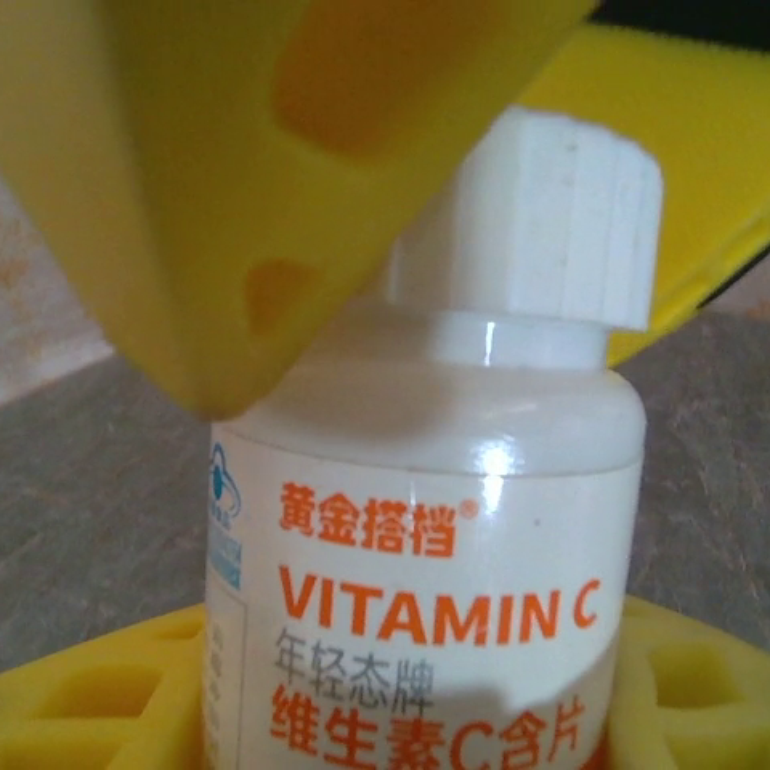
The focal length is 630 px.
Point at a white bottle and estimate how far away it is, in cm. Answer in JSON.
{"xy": [424, 506], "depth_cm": 5.1}
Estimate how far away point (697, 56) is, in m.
0.088
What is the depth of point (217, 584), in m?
0.061
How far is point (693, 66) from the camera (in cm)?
8.8
